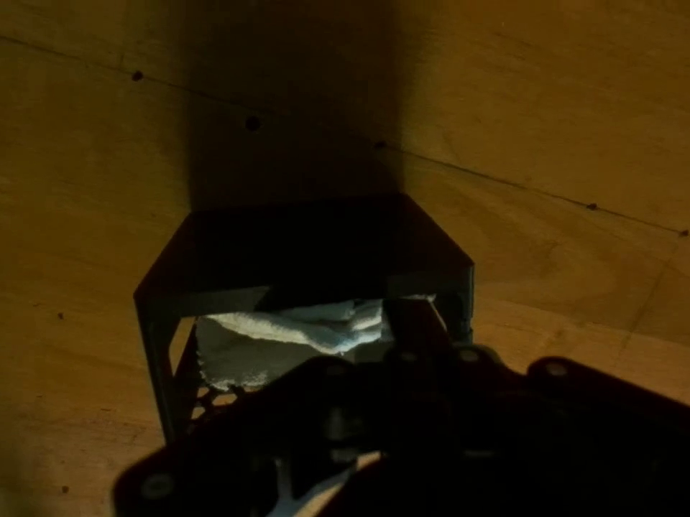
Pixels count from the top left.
Input: Tell me the distance from the camera to point 224,110.
Output: 307 millimetres
Input: From point 414,80, how far is point 617,189?
Output: 150 millimetres
Input: Given 600 millimetres, is point 125,42 nearer the camera than that? Answer yes or no.
Output: Yes
Input: What's the z-distance of point 414,80 from the camera?
Output: 313 millimetres
Input: What's the spatial distance between point 476,56 and point 85,454?
Output: 382 millimetres
Input: Tell me if point 90,178 is nearer to the camera than 490 millimetres. Answer yes or no.
Output: Yes
Input: Check if point 85,454 is closer to camera than point 476,56. Answer yes or no.
Output: No
Input: What is the depth value of point 617,189?
Output: 348 millimetres
